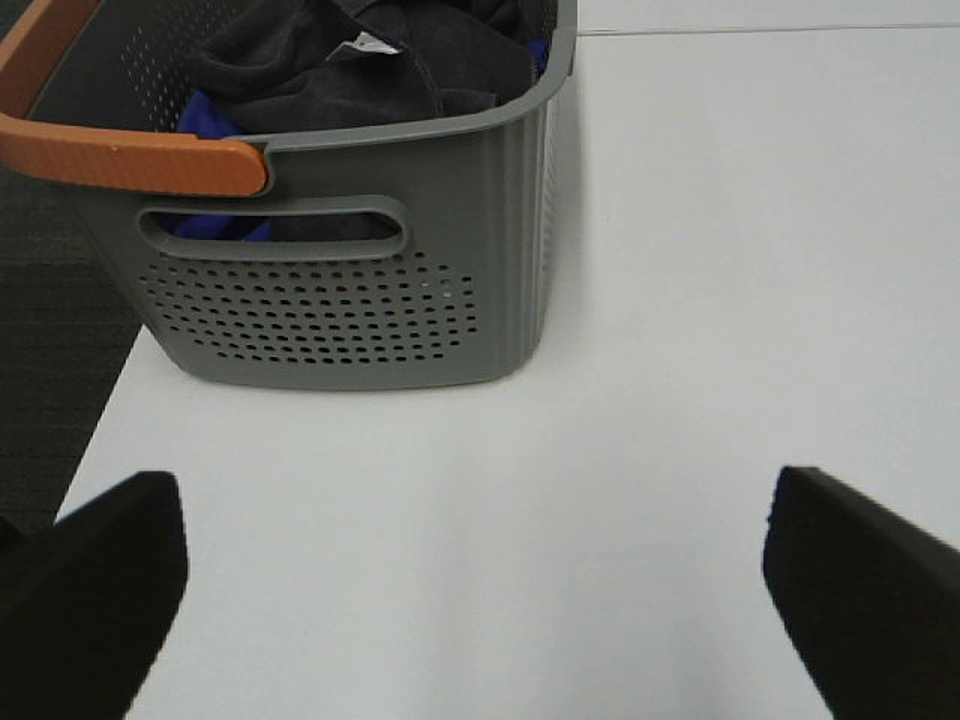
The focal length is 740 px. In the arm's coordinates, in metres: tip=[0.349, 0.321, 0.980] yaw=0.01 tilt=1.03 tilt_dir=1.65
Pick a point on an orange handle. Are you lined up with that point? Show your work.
Orange handle: pixel (128, 150)
Spot straight below the gripper: below the picture
Gap right in the picture ≈ -0.142 m
Gap up in the picture ≈ 0.183 m
Picture right, in the arm's axes = (cos(yaw), sin(yaw)) = (cos(0.01), sin(0.01)) = (1.000, 0.010)
Picture up, in the arm's axes = (-sin(yaw), cos(yaw)) = (-0.010, 1.000)
Move = gap right · picture right + gap up · picture up = -0.142 · (1.000, 0.010) + 0.183 · (-0.010, 1.000) = (-0.144, 0.182) m
New position = tip + move = (0.349, 0.321) + (-0.144, 0.182) = (0.205, 0.503) m
Distance to move = √((-0.144)² + 0.182²) = 0.232 m
Lined up (within 0.02 m)? 0.232 ≥ 0.02, so no
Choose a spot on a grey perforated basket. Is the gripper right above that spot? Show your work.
Grey perforated basket: pixel (362, 308)
Spot straight below the gripper: below the picture
Gap right in the picture ≈ -0.071 m
Gap up in the picture ≈ 0.187 m
Picture right, in the arm's axes = (cos(yaw), sin(yaw)) = (cos(0.01), sin(0.01)) = (1.000, 0.010)
Picture up, in the arm's axes = (-sin(yaw), cos(yaw)) = (-0.010, 1.000)
Move = gap right · picture right + gap up · picture up = -0.071 · (1.000, 0.010) + 0.187 · (-0.010, 1.000) = (-0.073, 0.186) m
New position = tip + move = (0.349, 0.321) + (-0.073, 0.186) = (0.276, 0.507) m
Distance to move = √((-0.073)² + 0.186²) = 0.200 m
Lined up (within 0.02 m)? 0.200 ≥ 0.02, so no
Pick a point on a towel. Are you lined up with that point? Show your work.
Towel: pixel (353, 68)
Spot straight below the gripper: below the picture
Gap right in the picture ≈ -0.085 m
Gap up in the picture ≈ 0.341 m
Picture right, in the arm's axes = (cos(yaw), sin(yaw)) = (cos(0.01), sin(0.01)) = (1.000, 0.010)
Picture up, in the arm's axes = (-sin(yaw), cos(yaw)) = (-0.010, 1.000)
Move = gap right · picture right + gap up · picture up = -0.085 · (1.000, 0.010) + 0.341 · (-0.010, 1.000) = (-0.088, 0.340) m
New position = tip + move = (0.349, 0.321) + (-0.088, 0.340) = (0.261, 0.661) m
Distance to move = √((-0.088)² + 0.340²) = 0.351 m
Lined up (within 0.02 m)? 0.351 ≥ 0.02, so no
